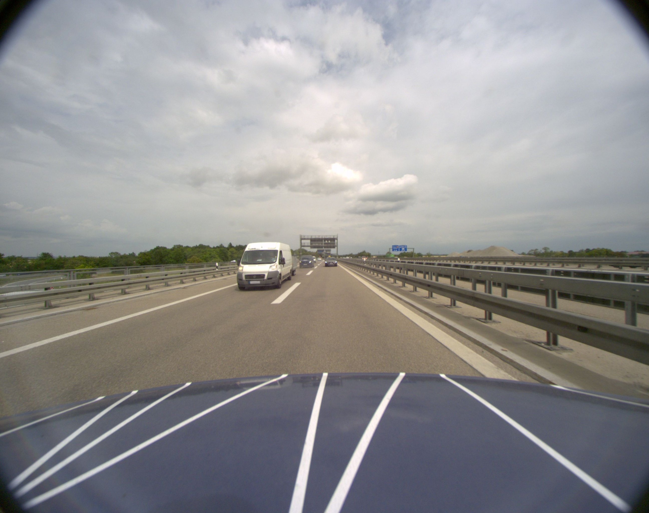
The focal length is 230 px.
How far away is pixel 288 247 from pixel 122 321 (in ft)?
32.2

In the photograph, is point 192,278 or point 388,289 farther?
point 192,278

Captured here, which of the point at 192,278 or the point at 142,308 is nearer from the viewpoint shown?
the point at 142,308

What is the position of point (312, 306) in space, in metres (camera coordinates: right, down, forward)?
(-0.46, 1.59, 7.63)

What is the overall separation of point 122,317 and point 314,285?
827 cm

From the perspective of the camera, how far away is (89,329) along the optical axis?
228 inches

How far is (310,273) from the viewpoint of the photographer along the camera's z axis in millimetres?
22400

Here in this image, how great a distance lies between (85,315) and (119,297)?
2952 mm

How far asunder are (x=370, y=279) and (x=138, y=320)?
11968mm

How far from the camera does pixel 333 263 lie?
121 feet

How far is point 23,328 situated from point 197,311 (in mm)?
4027

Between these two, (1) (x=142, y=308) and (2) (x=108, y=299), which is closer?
(1) (x=142, y=308)

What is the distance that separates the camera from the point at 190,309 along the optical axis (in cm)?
773

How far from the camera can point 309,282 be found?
14.6 m

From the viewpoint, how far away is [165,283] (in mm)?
12107

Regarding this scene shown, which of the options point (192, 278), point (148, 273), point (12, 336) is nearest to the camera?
point (12, 336)

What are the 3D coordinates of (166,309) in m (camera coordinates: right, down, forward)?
(-5.41, 1.73, 7.75)

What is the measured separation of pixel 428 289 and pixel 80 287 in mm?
11821

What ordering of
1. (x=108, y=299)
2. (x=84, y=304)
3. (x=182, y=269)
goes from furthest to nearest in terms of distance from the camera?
1. (x=182, y=269)
2. (x=108, y=299)
3. (x=84, y=304)

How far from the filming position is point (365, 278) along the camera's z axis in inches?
630

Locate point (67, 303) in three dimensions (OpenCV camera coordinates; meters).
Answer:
(-9.74, 1.67, 8.59)

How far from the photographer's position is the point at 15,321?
641cm

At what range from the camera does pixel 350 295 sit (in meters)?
9.61
